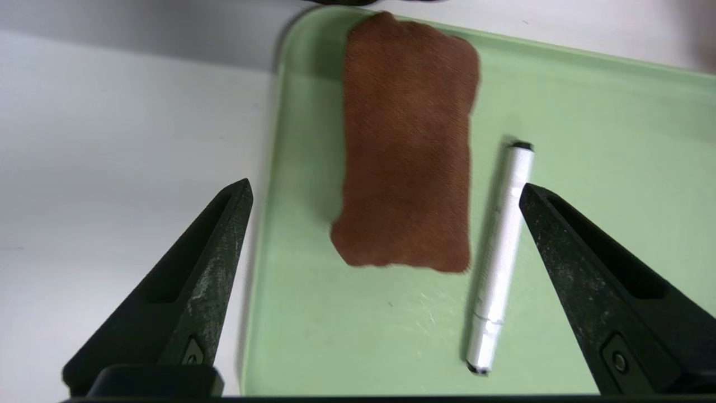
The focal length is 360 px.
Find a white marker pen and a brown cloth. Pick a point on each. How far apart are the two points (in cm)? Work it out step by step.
White marker pen: at (495, 279), depth ≈ 23.4 cm
Brown cloth: at (411, 66), depth ≈ 18.0 cm
Offset across the image ≈ 13.3 cm
Depth offset = 23.4 - 18.0 = 5.4 cm
Total distance = sqrt(offset across the image^2 + depth offset^2) = sqrt(13.3^2 + 5.4^2) = 14.4 cm
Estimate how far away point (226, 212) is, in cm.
10.0
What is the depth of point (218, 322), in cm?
9.1
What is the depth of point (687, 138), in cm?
26.4
